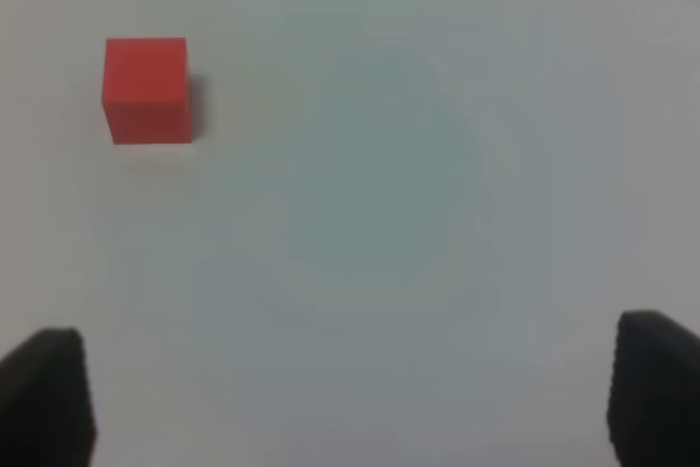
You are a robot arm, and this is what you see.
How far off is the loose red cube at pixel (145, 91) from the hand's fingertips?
about 28.7 cm
